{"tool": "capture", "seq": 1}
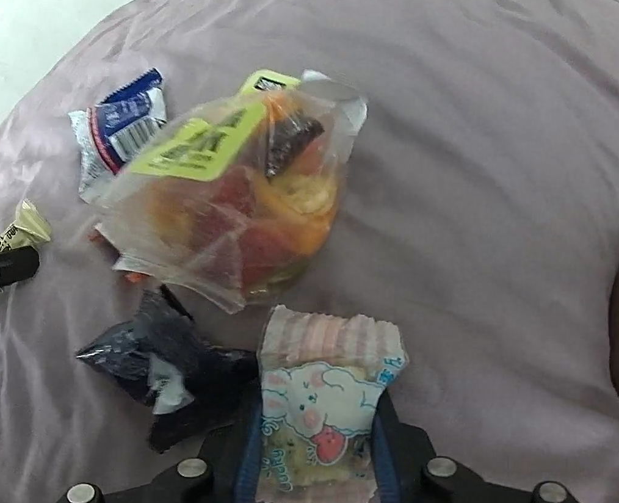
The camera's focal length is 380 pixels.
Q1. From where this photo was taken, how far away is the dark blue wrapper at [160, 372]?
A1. 11.6 centimetres

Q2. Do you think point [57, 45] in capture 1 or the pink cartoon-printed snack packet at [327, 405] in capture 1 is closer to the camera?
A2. the pink cartoon-printed snack packet at [327, 405] in capture 1

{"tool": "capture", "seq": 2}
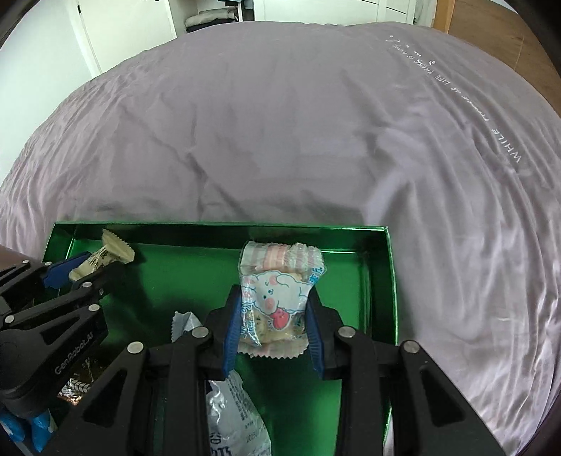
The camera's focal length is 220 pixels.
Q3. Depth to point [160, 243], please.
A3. 14.3 centimetres

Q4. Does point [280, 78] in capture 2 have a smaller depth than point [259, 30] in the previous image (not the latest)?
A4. yes

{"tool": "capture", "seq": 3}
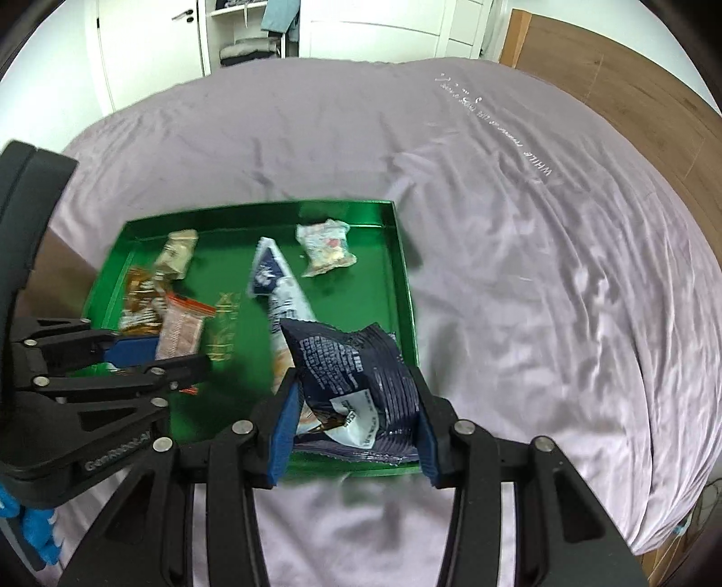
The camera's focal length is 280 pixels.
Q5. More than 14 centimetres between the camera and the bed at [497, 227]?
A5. yes

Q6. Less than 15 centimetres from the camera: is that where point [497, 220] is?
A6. no

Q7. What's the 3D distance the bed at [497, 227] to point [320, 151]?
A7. 23.0 centimetres

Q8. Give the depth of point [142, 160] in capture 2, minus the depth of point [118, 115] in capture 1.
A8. -3.3 centimetres

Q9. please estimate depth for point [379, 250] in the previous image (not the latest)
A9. 11.9 centimetres

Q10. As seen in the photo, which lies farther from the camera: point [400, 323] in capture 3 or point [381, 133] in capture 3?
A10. point [381, 133] in capture 3

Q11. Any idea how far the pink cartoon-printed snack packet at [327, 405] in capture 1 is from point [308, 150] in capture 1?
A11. 9.4 centimetres

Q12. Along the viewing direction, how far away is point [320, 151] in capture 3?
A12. 31.1 centimetres

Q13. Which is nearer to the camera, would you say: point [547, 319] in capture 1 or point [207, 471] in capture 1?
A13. point [207, 471] in capture 1

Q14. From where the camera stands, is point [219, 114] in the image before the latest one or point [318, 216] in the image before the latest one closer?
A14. point [318, 216] in the image before the latest one

